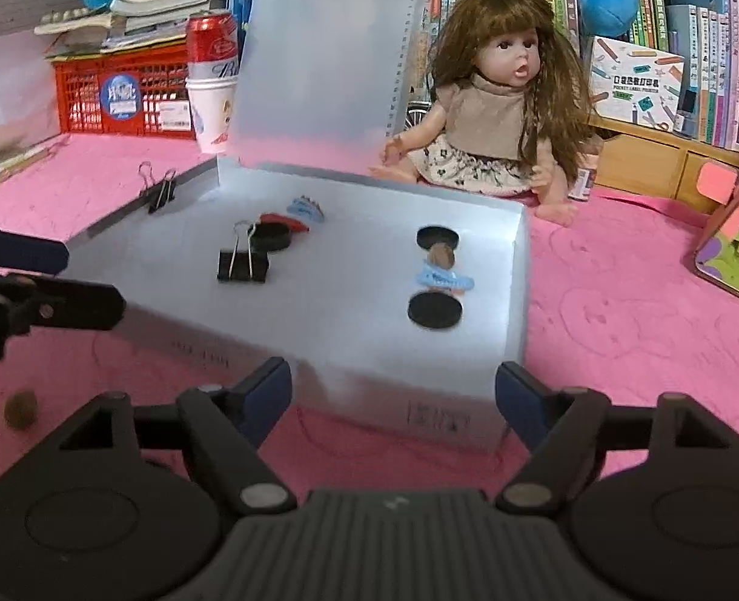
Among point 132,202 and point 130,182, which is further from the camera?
point 130,182

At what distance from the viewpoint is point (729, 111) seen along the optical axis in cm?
38.9

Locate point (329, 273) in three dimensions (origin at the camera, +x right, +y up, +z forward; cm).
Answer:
(-2.8, 1.8, 31.1)

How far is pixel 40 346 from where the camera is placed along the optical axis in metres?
0.23

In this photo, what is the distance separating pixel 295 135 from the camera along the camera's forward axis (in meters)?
0.50

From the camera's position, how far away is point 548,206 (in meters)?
0.40

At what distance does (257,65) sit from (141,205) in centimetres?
26.4

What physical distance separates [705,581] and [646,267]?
37.5 centimetres

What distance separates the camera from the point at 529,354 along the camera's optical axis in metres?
0.26

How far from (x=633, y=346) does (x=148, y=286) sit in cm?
32.9

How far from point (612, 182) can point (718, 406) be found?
0.34m

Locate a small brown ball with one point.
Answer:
(20,408)

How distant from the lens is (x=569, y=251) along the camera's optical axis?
360mm

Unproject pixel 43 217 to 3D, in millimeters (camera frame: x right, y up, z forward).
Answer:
(-341, 76, 373)

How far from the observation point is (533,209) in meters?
0.43

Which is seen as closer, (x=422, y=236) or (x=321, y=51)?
(x=422, y=236)

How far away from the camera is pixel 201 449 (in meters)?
0.07

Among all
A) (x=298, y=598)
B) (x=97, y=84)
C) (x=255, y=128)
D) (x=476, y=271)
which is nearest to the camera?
(x=298, y=598)
